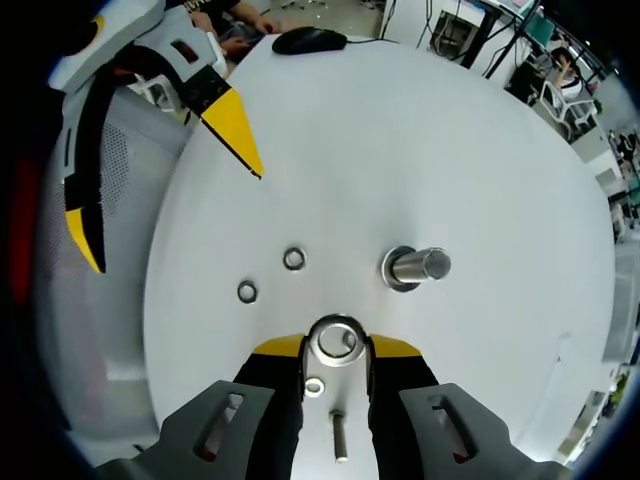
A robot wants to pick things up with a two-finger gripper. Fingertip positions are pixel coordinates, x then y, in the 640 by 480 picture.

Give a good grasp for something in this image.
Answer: [[406, 237], [413, 297]]

